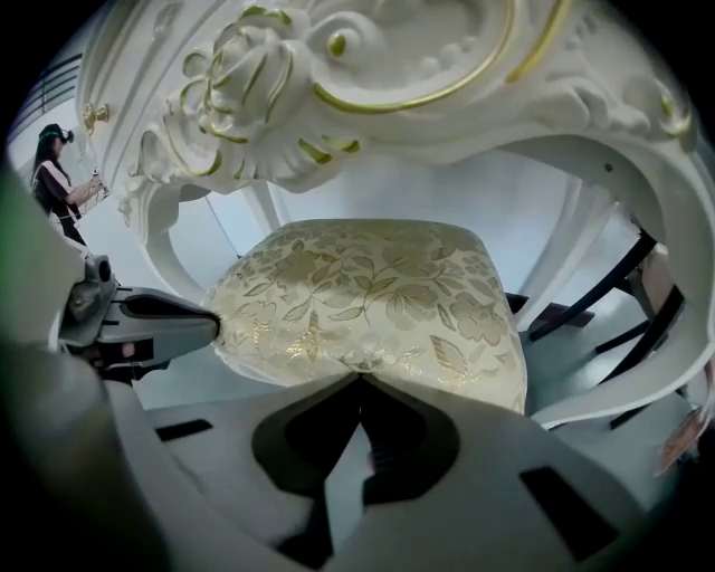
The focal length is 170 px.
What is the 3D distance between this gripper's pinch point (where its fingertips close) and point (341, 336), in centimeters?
2.3

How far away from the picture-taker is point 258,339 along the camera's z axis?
0.405 ft

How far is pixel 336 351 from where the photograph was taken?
0.114 metres

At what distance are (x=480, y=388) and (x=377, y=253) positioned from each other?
13.8 centimetres

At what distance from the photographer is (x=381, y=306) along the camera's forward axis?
0.125 meters

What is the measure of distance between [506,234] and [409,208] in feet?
0.971

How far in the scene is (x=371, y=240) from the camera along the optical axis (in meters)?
0.172

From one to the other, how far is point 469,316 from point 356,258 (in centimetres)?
10.7

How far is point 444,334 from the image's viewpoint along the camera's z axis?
0.360 feet

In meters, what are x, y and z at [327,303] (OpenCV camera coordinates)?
(-0.025, 0.011, 0.132)

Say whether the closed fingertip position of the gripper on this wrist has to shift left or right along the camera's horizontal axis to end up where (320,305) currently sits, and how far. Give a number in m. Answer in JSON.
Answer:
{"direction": "left", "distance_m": 0.025}

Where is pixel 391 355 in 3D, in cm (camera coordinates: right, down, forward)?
(2.1, 4.5, 10.7)

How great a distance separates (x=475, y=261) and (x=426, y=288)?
0.068m

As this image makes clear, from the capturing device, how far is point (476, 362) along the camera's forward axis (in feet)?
0.324

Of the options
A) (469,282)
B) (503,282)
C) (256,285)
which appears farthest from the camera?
(503,282)

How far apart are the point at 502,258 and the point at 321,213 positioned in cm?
61.2

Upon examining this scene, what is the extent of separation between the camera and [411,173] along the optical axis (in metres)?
0.378

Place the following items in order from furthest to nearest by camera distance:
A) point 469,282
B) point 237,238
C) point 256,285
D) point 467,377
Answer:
point 237,238, point 256,285, point 469,282, point 467,377

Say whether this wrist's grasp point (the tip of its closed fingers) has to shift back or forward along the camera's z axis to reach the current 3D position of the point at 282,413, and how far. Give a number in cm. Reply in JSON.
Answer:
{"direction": "back", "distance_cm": 4.9}

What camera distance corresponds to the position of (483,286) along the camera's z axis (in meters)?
0.130

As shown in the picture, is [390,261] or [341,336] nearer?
[341,336]

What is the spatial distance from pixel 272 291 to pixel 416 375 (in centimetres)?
13.8

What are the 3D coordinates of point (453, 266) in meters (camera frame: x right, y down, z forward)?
(0.085, -0.020, 0.141)

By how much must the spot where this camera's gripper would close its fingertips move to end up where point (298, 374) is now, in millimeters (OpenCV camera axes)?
(-39, 12, 10)

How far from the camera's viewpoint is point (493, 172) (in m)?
0.299

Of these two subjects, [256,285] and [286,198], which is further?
[286,198]

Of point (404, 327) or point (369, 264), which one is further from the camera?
point (369, 264)
